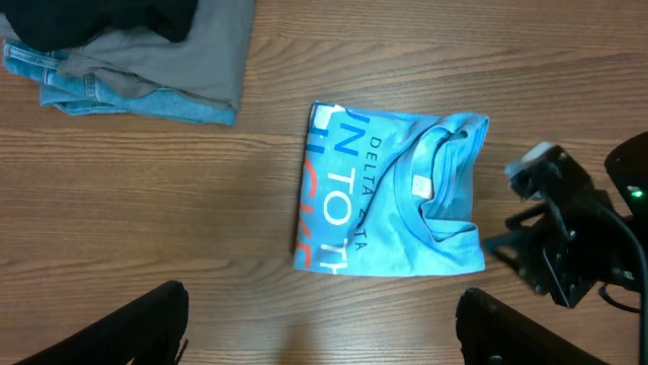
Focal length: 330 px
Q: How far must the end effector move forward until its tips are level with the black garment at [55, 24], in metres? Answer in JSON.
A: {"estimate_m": 0.261}
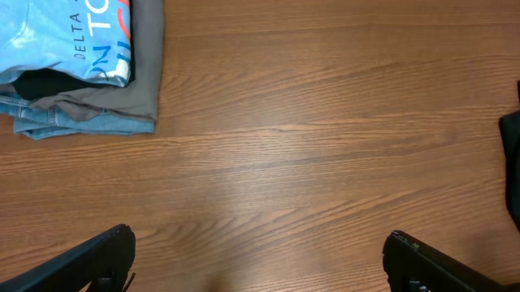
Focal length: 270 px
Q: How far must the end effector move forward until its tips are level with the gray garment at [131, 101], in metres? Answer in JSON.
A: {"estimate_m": 0.362}
